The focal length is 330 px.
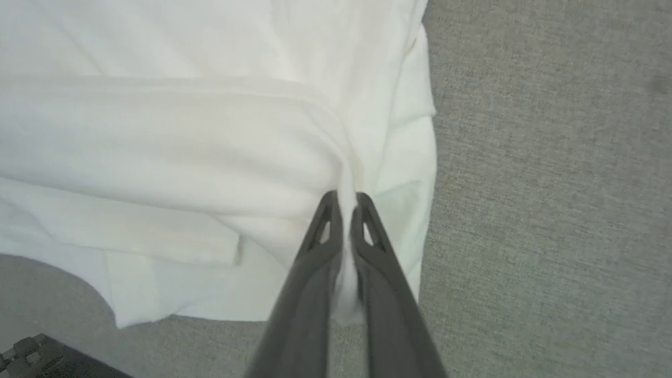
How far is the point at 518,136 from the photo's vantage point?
0.442 feet

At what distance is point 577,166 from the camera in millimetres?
131

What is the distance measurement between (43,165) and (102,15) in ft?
0.257

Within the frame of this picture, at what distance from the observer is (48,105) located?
13.6cm

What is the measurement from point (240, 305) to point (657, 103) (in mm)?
193

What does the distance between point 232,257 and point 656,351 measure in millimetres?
171

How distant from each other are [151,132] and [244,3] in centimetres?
7.1

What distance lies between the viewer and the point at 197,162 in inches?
5.18

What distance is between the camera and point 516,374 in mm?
134

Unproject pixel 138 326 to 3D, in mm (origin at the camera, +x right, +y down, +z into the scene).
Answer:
(-98, 69, 167)

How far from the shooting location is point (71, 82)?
0.144 meters

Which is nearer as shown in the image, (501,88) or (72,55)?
(501,88)

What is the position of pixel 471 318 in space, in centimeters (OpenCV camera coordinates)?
(5.5, 5.2, 13.7)

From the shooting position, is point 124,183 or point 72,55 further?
point 72,55

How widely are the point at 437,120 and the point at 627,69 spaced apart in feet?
0.257

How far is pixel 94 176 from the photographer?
13.7 cm

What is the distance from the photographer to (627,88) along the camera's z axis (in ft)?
0.423

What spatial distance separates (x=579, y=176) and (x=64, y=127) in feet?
0.698

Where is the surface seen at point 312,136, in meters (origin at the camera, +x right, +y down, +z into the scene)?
(-0.008, -0.019, 0.120)

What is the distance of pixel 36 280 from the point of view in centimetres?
17.9
